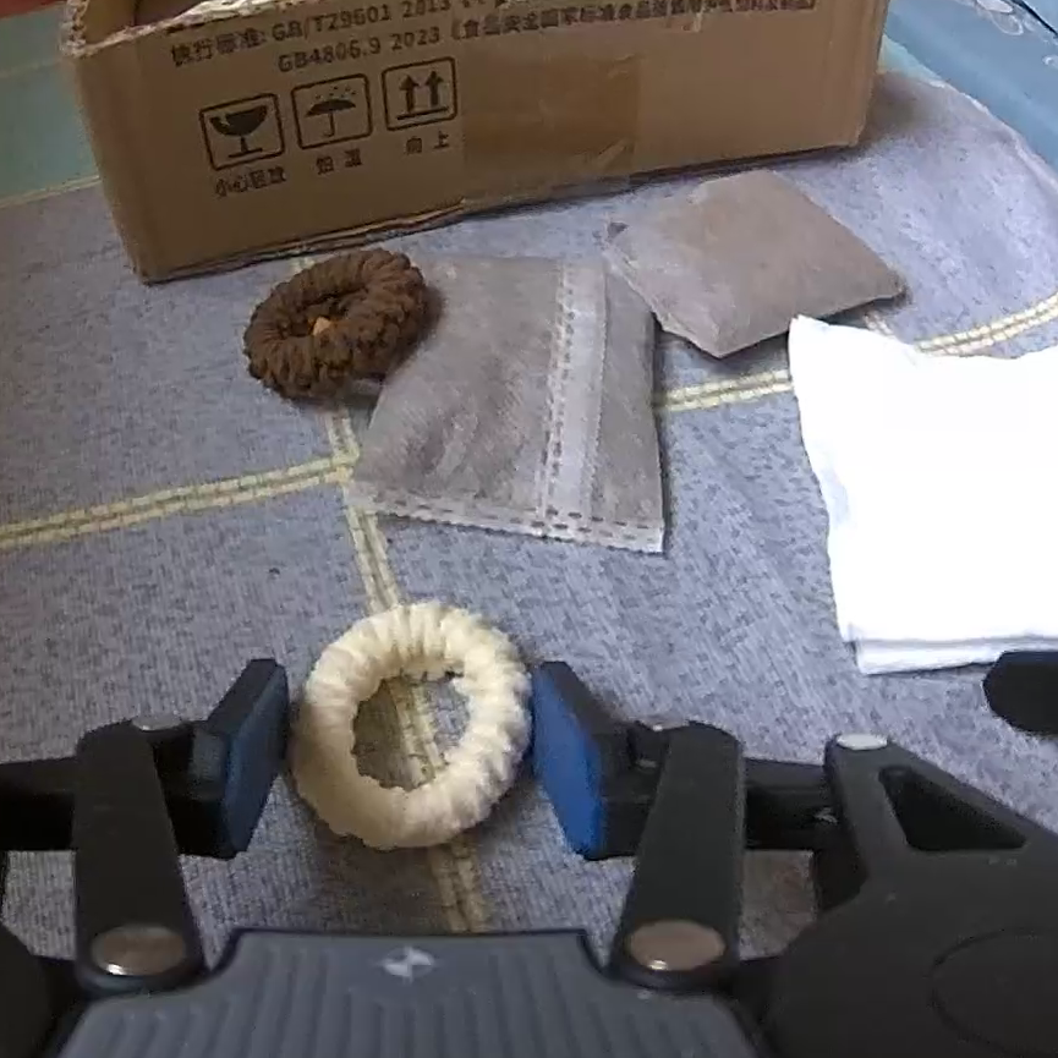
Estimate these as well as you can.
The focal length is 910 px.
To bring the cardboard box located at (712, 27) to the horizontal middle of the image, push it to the left.
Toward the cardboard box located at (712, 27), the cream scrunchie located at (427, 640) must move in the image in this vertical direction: up.
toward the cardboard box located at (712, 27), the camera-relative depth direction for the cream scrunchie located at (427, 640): farther
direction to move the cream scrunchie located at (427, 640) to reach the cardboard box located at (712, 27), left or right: right
